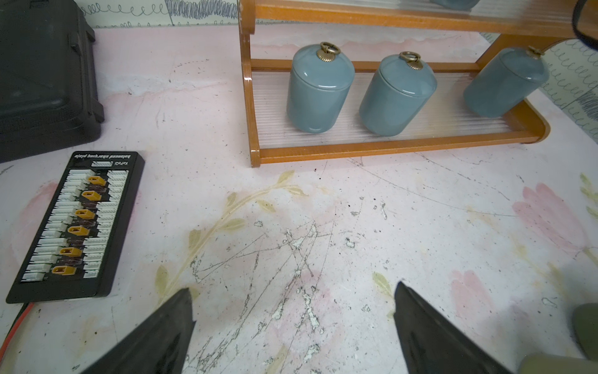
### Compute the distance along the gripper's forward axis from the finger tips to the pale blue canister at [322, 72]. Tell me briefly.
Roughly 0.194 m ahead of the tips.

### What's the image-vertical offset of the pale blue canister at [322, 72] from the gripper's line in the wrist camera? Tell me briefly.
Around 0.084 m up, I think.

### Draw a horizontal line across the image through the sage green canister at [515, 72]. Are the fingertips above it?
No.

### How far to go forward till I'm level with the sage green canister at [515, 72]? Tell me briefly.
0.278 m forward.

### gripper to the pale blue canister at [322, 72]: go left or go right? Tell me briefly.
Right for the pale blue canister at [322, 72].

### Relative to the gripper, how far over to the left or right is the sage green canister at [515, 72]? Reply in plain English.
Roughly 0.323 m to the right for the sage green canister at [515, 72].

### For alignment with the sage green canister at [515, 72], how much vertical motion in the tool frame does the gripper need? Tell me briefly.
0.083 m up relative to the gripper axis.

